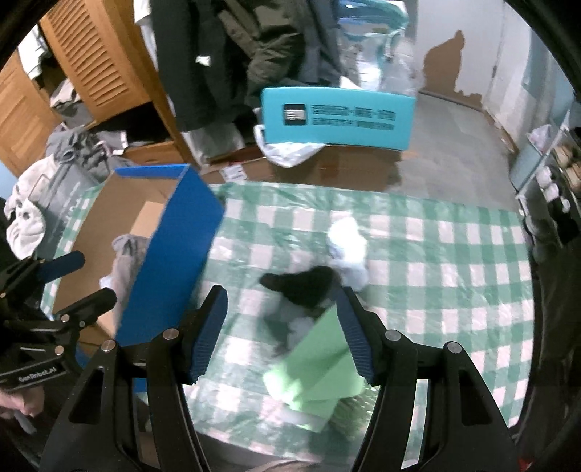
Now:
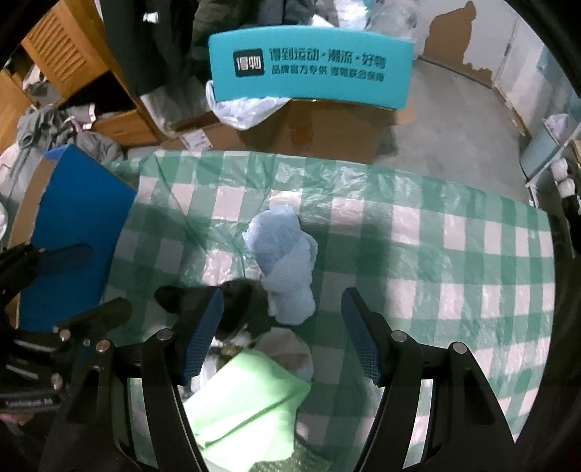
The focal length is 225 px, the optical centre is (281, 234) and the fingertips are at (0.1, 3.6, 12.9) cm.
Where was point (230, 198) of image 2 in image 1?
[303, 216]
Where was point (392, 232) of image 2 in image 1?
[408, 237]
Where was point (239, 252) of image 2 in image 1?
[315, 251]
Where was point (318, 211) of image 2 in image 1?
[362, 224]
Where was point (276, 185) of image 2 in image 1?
[335, 207]
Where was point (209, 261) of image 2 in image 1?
[293, 258]
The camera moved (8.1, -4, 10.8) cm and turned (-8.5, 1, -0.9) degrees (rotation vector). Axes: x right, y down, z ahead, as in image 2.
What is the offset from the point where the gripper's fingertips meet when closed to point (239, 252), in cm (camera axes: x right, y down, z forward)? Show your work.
In image 1: (315, 251)
Lens distortion: small
With the camera's turn undone = (315, 251) rotated by (8.5, -1, 0.9) degrees = (311, 218)
Disparity in x = 311 − 239 = 72 px
Pixels from centre = 311 − 281 = 30 px
Depth = (focal length × move right − pixels from centre × move ahead) ÷ disparity = (225 × 8.1 − 30 × 10.8) ÷ 72 = (1822.5 − 324) ÷ 72 = 1498.5 ÷ 72 = 20.8 cm
Right of the camera = (x − centre x) × depth ÷ focal length = (239 − 281) × 20.8 ÷ 225 = -3.9 cm
Down from the camera = (y − centre y) × depth ÷ focal length = (252 − 234) × 20.8 ÷ 225 = 1.7 cm
From the fingertips = (right, down, depth) − fingertips = (-3.9, 1.7, 20.8) − (0.1, 3.6, 12.9) = (-4.0, -1.9, 7.9) cm
Would the fingertips close on that exact spot? no
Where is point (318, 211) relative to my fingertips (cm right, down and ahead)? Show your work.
In image 1: (362, 224)
Lens distortion: too large to triangulate
Depth ≈ 20.5 cm
Right of the camera = (x − centre x) × depth ÷ focal length = (318 − 281) × 20.5 ÷ 225 = 3.4 cm
Down from the camera = (y − centre y) × depth ÷ focal length = (211 − 234) × 20.5 ÷ 225 = -2.1 cm
From the fingertips = (right, down, depth) − fingertips = (3.4, -2.1, 20.5) − (0.1, 3.6, 12.9) = (3.3, -5.7, 7.6) cm
Would the fingertips close on that exact spot? no
